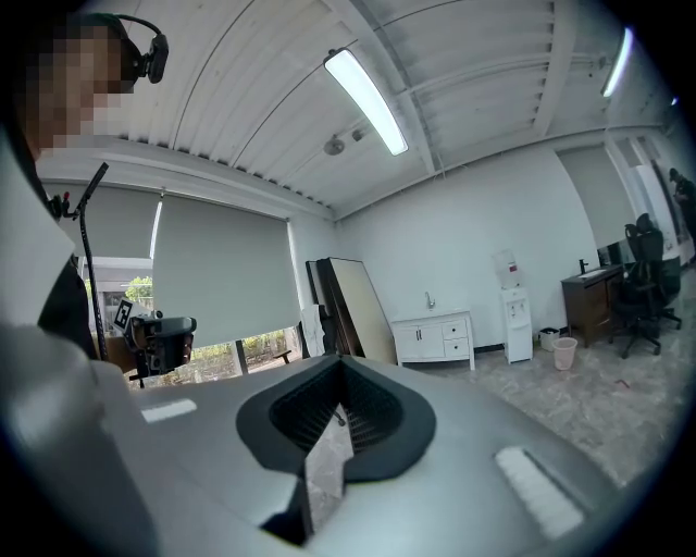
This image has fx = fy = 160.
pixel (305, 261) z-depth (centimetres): 246
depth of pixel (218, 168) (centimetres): 145
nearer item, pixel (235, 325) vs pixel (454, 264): pixel (235, 325)
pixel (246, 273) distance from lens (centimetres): 188
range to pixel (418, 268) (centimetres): 249
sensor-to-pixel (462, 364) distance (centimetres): 176
